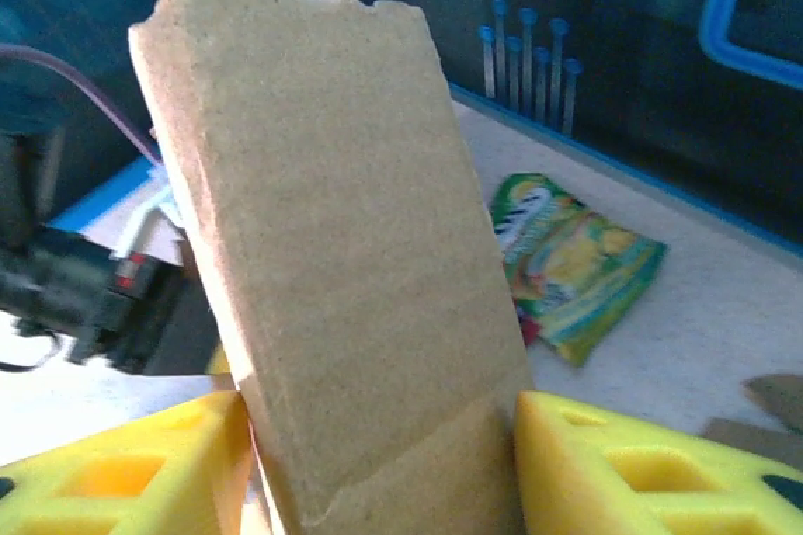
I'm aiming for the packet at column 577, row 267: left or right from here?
Right, no doubt.
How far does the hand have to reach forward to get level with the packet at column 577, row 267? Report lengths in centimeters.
33.0 centimeters ahead.
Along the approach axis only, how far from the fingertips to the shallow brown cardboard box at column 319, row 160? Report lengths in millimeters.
About 13 millimeters, forward only.
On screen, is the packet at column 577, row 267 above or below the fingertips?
In the picture, the packet at column 577, row 267 is above the fingertips.
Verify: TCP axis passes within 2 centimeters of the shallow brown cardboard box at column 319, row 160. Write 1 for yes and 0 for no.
0
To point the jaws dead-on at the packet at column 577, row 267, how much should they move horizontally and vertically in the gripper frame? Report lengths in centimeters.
Move the gripper 17.1 centimeters right and 17.2 centimeters down.
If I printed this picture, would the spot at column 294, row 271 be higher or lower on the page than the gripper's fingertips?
The spot at column 294, row 271 is higher in the picture.
